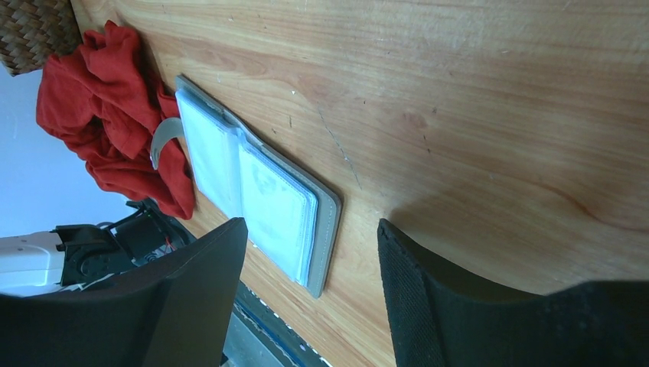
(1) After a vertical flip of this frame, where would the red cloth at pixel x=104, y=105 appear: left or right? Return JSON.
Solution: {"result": "left"}
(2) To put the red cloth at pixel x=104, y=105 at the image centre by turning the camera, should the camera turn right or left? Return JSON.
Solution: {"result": "left"}
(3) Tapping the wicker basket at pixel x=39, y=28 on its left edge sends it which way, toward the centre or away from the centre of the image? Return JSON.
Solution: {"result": "toward the centre"}
